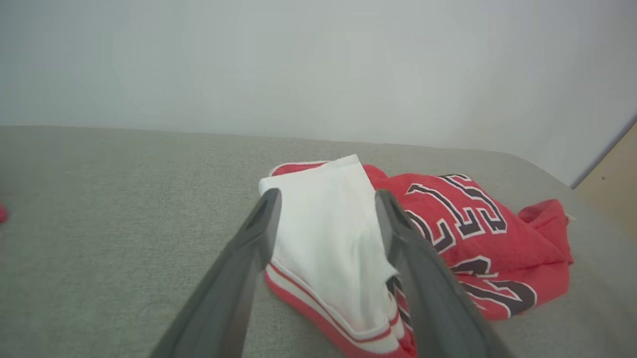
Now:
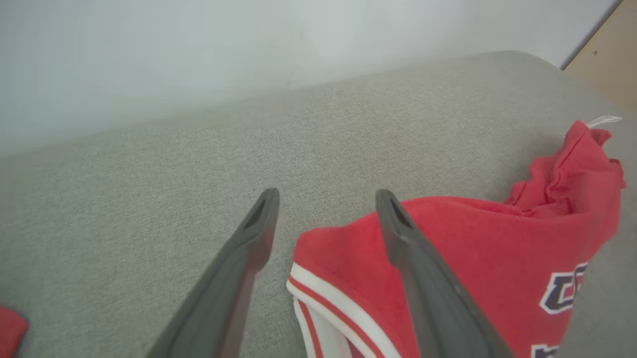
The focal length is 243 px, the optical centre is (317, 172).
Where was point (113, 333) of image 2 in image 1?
[60, 248]
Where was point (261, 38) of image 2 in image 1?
[283, 102]
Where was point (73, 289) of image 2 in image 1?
[51, 212]
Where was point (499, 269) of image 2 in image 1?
hidden
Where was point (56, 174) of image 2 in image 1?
[86, 145]
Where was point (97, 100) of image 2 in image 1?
[142, 117]
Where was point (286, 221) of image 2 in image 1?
[241, 212]
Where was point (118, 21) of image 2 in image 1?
[181, 66]
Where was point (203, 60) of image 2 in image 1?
[233, 108]
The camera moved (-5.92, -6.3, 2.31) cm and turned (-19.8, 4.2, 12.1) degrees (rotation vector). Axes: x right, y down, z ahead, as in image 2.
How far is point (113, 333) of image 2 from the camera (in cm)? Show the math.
In image 1: (60, 248)
Lens distortion: too large to triangulate
Estimated depth ≈ 14.1 cm
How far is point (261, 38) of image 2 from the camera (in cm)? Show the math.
In image 1: (283, 102)
Lens distortion: small
Without the rotation = (283, 102) rotated by (19.8, -4.2, -12.1) degrees = (230, 8)
Disparity in x = 230 − 261 = -31 px
Pixels from centre = 230 − 317 = -87 px
Depth = (focal length × move right − pixels from centre × move ahead) ÷ disparity = (243 × (-5.92) − (-87) × 2.31) ÷ (-31) = (-1438.56 − (-200.97)) ÷ (-31) = -1237.59 ÷ (-31) = 39.9 cm
